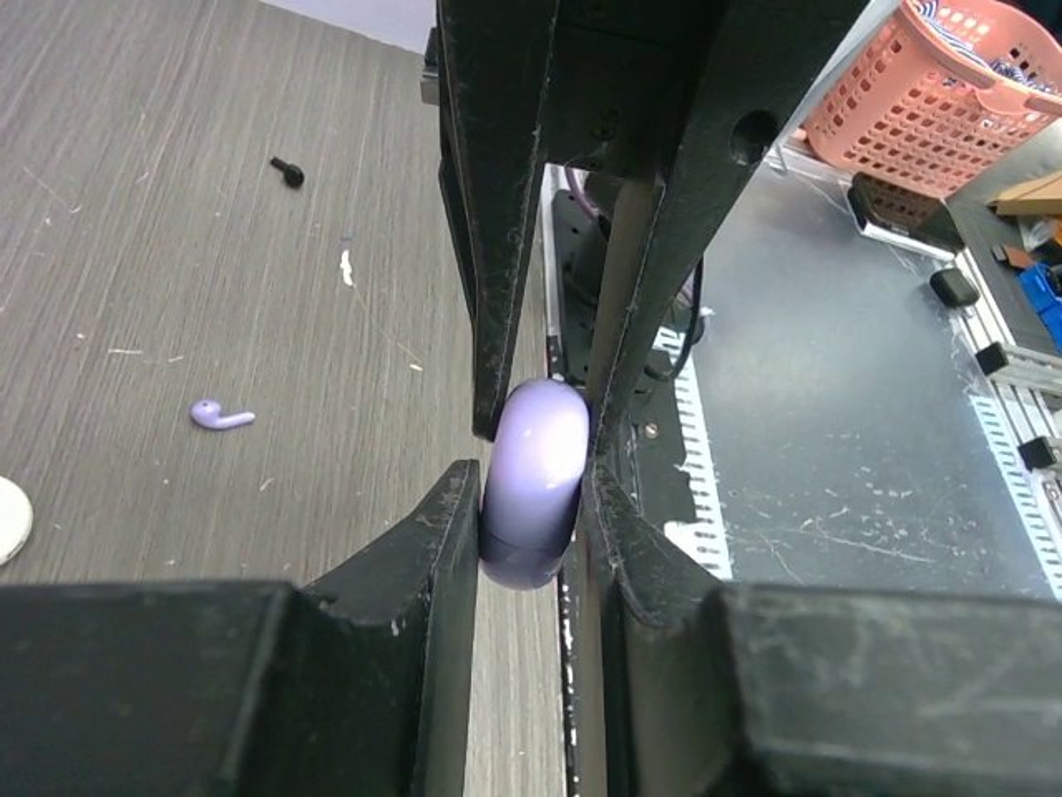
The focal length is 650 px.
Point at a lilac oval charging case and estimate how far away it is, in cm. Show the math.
Position in the image: (543, 427)
Edges: (513, 586), (554, 383)
Apparent size = √((554 - 513)² + (586 - 383)²) = 207 px
Actual size ≈ 4.4 cm
Distance = focal length · actual size / apparent size = 650 · 4.4 / 207 = 13.8 cm
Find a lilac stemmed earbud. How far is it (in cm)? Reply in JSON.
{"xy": [208, 415], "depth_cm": 36.4}
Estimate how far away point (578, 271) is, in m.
0.51
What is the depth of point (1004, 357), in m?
0.68
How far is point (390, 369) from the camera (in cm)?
43.3
